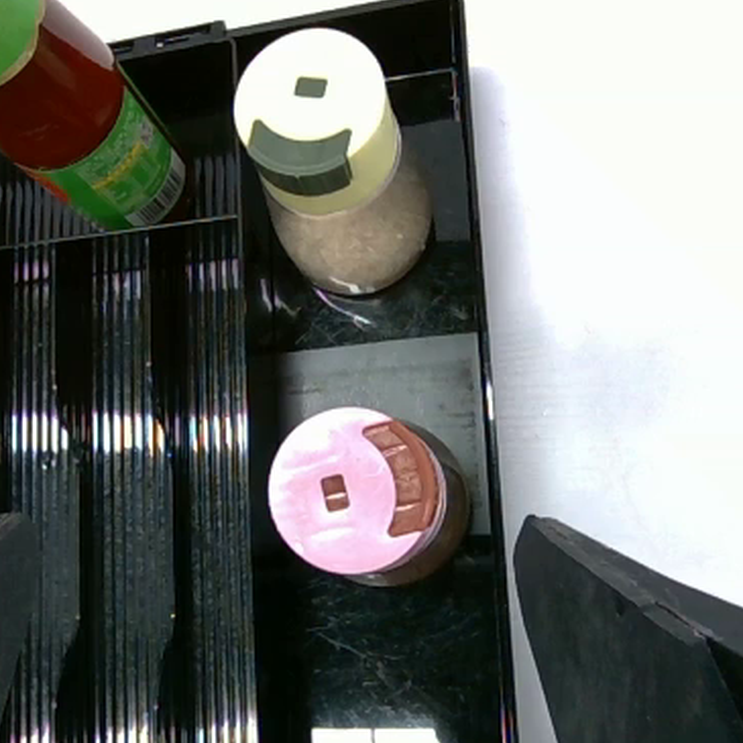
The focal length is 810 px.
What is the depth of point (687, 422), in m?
0.30
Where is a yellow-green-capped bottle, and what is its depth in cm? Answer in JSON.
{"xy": [320, 139], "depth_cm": 23.8}
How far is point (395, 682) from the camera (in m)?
0.31
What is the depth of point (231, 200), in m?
0.35
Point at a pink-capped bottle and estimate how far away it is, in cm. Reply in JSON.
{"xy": [355, 495], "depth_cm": 22.0}
